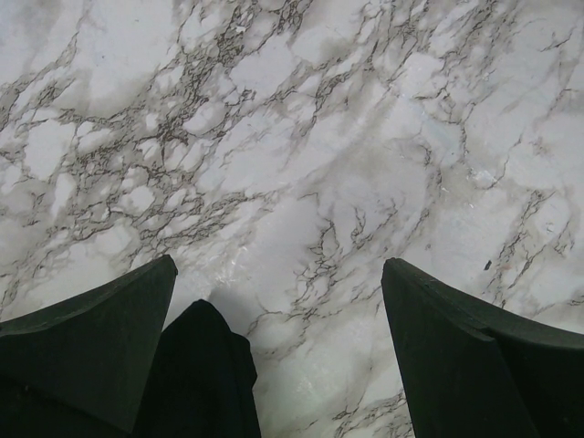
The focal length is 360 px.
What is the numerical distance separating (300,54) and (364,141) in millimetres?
94

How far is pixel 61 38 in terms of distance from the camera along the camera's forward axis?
12.50 inches

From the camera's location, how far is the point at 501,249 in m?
0.301

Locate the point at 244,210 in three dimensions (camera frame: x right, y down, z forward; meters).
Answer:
(-0.044, -0.011, 0.310)

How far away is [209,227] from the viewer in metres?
0.312

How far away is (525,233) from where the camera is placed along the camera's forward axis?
0.300 m

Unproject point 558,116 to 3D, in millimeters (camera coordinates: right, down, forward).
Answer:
(224, -91, 299)

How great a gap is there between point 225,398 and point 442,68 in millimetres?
310

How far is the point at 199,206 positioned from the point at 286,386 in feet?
0.569

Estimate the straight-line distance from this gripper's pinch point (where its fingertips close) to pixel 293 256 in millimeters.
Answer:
160

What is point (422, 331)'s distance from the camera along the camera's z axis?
106 mm

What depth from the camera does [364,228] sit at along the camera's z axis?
1.004 ft

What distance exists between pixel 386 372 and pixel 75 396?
0.274 metres

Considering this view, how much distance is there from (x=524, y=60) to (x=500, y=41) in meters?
0.026

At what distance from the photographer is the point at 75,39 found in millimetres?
317

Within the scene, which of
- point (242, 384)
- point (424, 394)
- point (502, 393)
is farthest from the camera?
point (242, 384)

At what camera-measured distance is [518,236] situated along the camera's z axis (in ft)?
0.986

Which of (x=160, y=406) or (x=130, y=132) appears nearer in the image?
(x=160, y=406)

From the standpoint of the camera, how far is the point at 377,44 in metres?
0.306

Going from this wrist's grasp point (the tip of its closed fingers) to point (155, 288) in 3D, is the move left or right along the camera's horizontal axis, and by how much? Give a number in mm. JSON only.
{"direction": "left", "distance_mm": 44}

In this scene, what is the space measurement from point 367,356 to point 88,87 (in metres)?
0.342

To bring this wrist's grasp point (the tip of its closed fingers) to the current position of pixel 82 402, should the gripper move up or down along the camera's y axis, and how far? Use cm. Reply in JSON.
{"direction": "down", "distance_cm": 2.4}

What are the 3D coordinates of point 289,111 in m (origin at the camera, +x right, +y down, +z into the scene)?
(-0.004, -0.097, 0.309)

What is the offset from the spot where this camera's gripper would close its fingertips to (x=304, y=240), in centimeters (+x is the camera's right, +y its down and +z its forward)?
(1.5, -0.4, 15.9)

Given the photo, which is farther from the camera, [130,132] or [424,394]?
[130,132]

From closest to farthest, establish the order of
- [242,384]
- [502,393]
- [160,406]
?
[502,393]
[160,406]
[242,384]

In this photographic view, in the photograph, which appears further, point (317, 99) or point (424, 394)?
point (317, 99)
